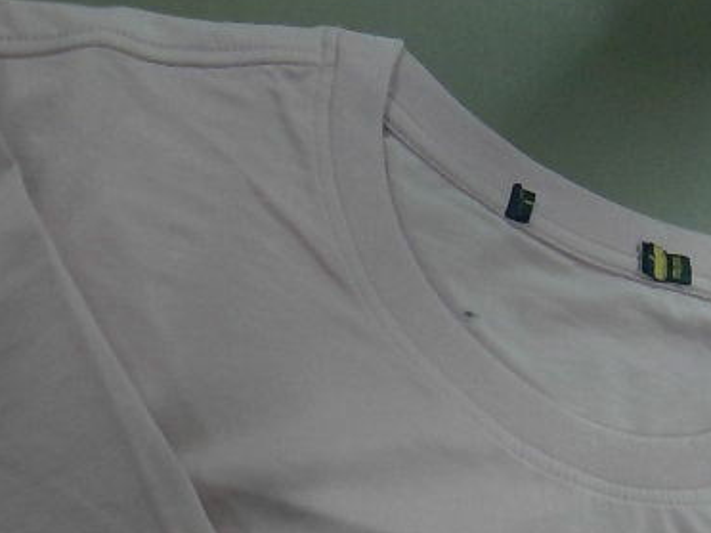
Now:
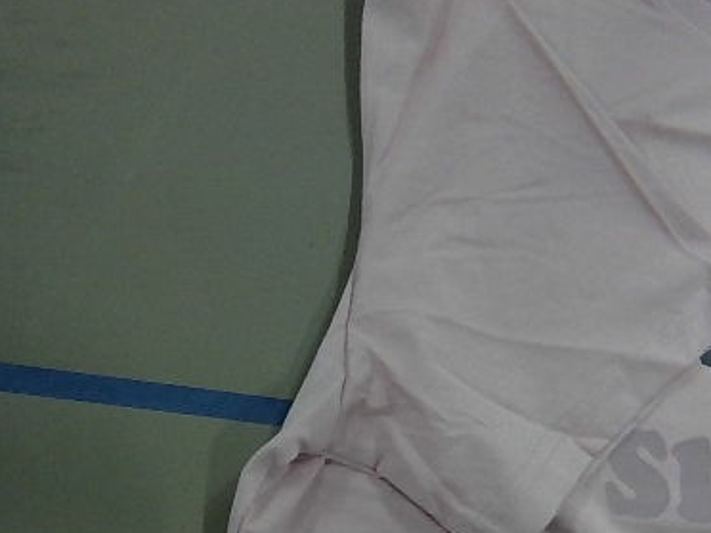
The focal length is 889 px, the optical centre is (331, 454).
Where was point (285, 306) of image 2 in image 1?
out of view
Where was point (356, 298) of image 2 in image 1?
out of view
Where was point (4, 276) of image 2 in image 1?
out of view
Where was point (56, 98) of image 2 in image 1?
out of view
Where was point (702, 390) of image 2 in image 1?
out of view
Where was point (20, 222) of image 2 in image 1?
out of view
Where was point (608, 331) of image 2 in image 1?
out of view
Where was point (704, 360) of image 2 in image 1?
out of view
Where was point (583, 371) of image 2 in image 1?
out of view
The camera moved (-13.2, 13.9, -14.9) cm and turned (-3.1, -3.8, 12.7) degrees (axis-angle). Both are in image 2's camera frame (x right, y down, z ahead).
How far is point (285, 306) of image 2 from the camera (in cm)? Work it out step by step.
Same point in image 1: out of view, so can't triangulate
Depth by eye ≈ 32.8 cm
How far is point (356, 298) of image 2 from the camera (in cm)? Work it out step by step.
Same point in image 1: out of view, so can't triangulate
Depth by eye ≈ 33.0 cm
